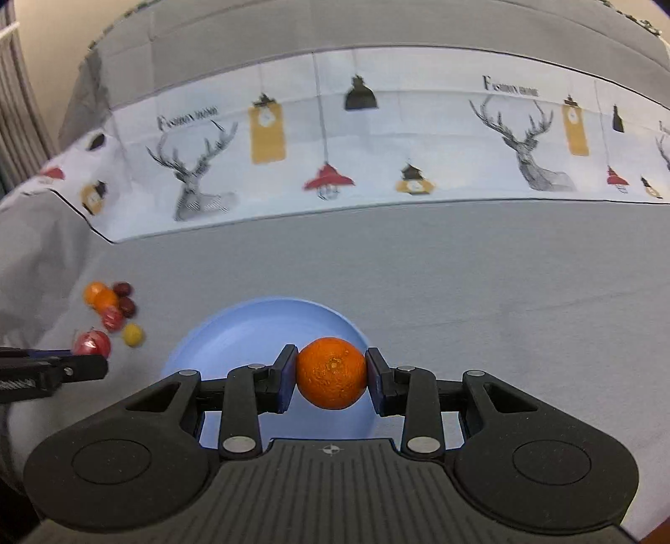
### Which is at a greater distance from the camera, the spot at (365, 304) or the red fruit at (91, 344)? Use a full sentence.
Of the spot at (365, 304) and the red fruit at (91, 344), the one with the larger depth is the spot at (365, 304).

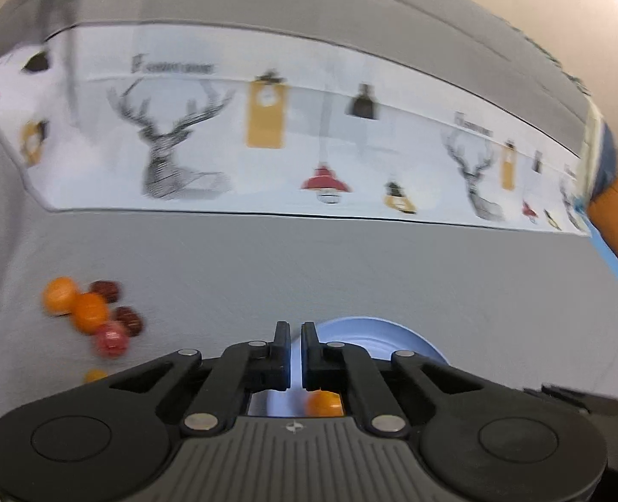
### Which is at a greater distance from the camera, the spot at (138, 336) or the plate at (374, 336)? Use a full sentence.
Of the spot at (138, 336) and the plate at (374, 336), the one with the larger depth is the plate at (374, 336).

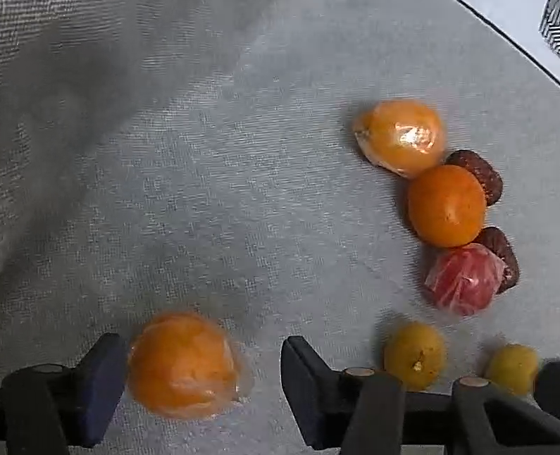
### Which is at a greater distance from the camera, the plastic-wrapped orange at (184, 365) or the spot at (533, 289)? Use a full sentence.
Of the plastic-wrapped orange at (184, 365) and the spot at (533, 289), the one with the larger depth is the spot at (533, 289).

